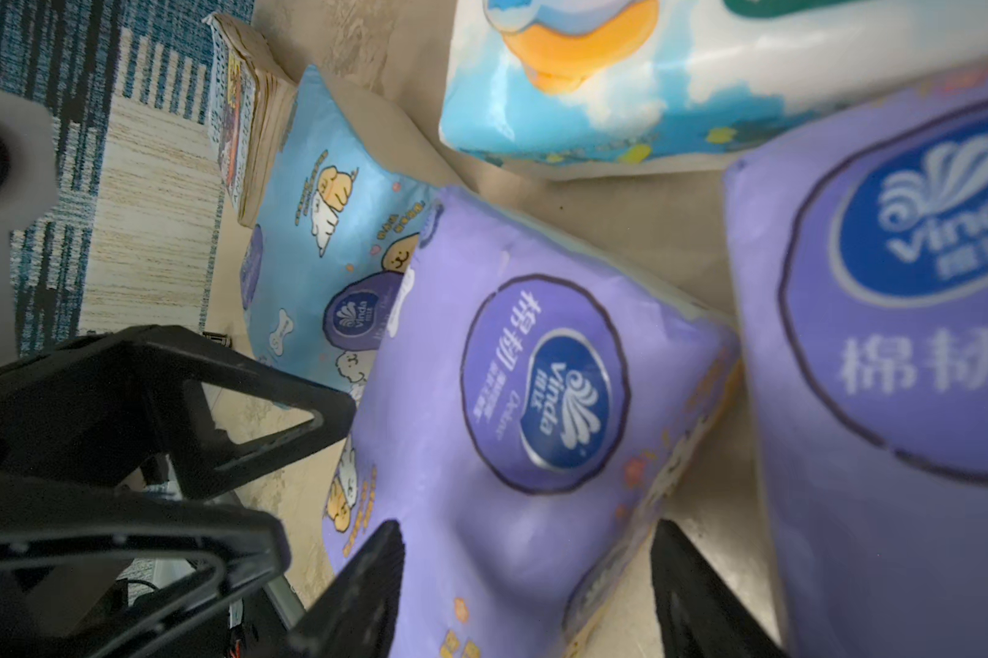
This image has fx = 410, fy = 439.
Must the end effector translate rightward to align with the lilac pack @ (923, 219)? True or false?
true
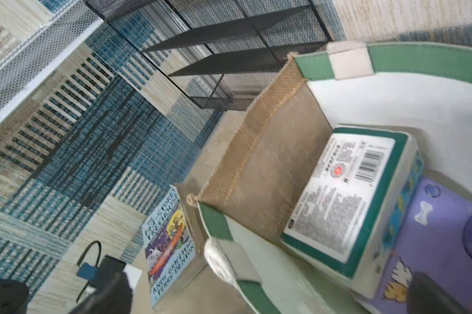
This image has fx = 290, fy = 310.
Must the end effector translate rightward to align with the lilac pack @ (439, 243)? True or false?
true
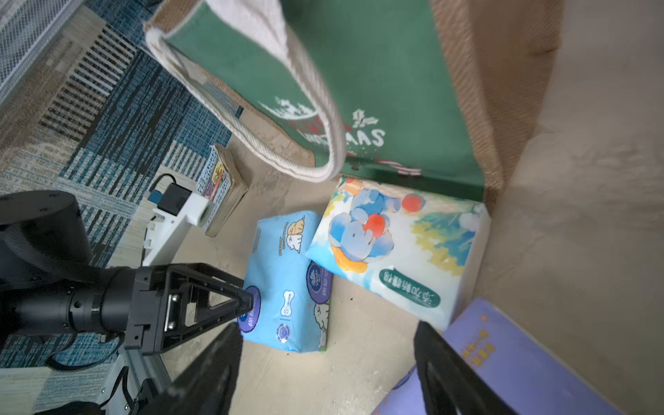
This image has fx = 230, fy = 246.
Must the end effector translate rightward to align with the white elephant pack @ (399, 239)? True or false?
true
